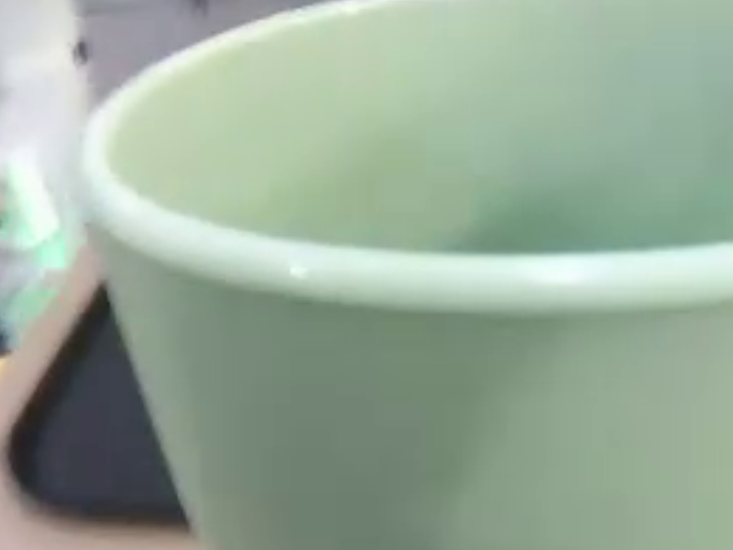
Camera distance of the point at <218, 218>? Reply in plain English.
The depth of the point at <218, 218> is 0.101 metres.

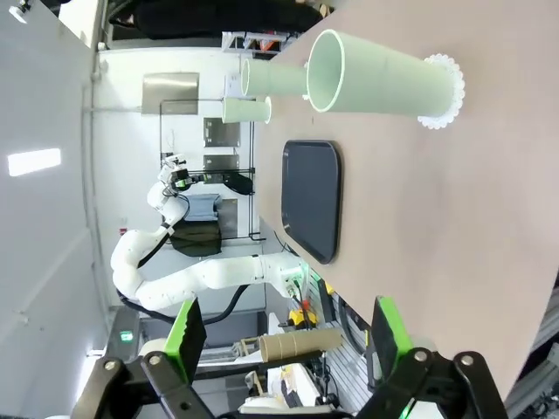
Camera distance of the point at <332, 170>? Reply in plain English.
The depth of the point at <332, 170> is 0.631 metres.

